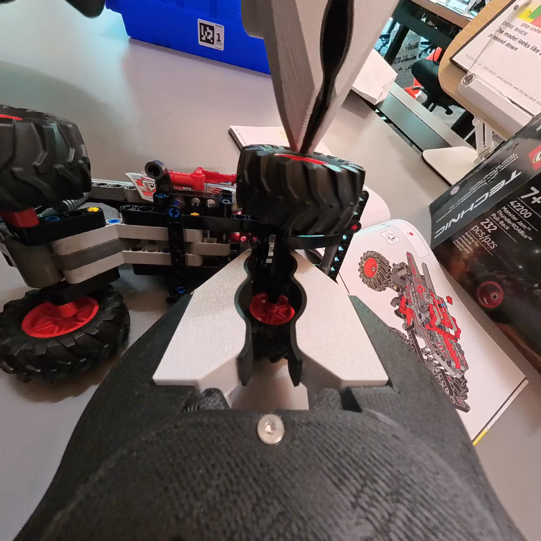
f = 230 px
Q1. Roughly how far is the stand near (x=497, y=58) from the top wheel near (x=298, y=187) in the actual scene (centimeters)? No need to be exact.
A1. About 39 cm, straight-line.

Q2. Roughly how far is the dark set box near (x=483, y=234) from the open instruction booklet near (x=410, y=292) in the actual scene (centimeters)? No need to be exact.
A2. About 9 cm, straight-line.

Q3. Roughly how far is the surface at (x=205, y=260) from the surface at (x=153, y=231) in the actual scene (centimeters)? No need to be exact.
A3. About 3 cm, straight-line.

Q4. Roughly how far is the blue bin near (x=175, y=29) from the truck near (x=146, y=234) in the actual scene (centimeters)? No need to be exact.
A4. About 43 cm, straight-line.

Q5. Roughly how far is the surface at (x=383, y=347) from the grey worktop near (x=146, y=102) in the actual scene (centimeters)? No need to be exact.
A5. About 37 cm, straight-line.

